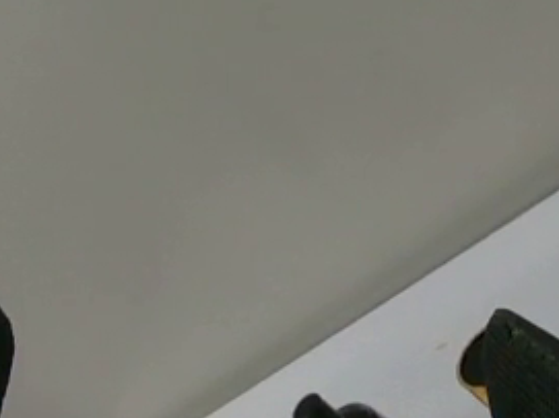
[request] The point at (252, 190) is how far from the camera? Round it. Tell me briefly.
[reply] 84 cm from the camera.
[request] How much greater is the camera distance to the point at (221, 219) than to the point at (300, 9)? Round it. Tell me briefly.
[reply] Around 14 cm deeper.
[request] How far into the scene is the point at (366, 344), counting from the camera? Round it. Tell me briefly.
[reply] Estimated at 82 cm.
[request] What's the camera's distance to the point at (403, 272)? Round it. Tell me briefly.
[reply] Around 88 cm.
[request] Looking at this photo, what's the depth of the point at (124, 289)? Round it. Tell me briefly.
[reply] Looks like 93 cm.
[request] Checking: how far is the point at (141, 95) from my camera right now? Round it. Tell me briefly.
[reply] 79 cm.
